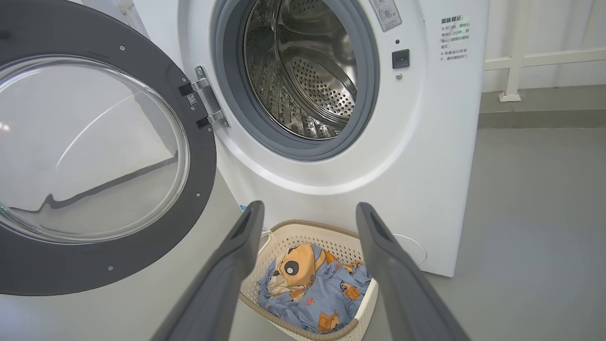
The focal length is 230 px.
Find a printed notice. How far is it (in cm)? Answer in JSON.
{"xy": [453, 45], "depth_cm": 26.0}
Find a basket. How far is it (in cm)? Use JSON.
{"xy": [293, 232], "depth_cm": 59.1}
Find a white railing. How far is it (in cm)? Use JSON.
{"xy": [518, 60], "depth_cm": 82.6}
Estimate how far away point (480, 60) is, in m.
0.257
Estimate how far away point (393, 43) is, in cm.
30.1
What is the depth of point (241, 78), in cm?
50.3
